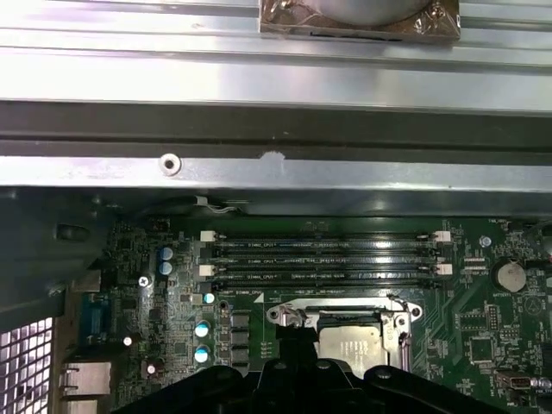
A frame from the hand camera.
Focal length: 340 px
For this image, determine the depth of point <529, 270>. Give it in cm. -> 23.8 cm
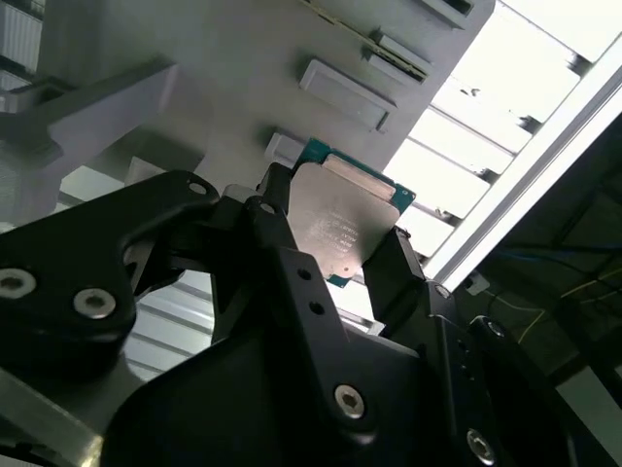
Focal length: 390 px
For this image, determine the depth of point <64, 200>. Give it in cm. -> 28.4 cm
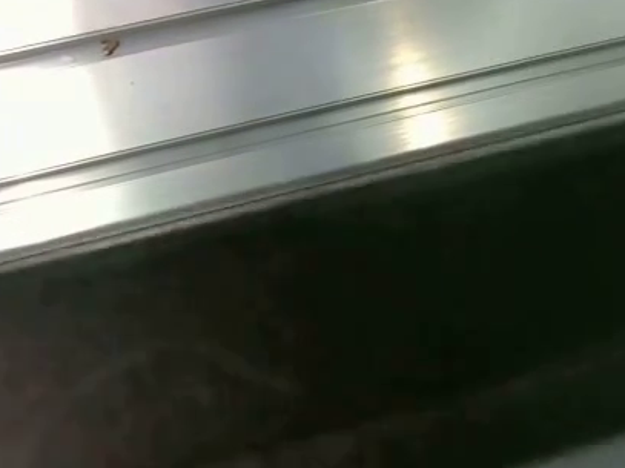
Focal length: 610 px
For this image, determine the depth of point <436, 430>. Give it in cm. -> 19.2 cm
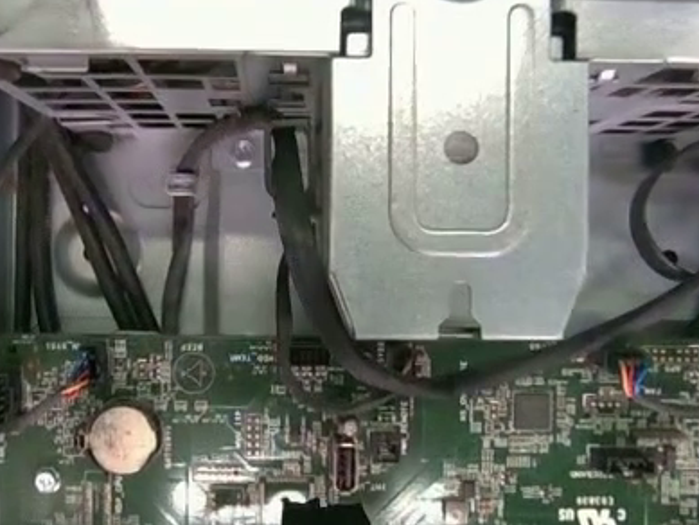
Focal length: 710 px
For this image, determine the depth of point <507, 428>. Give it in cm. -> 22.3 cm
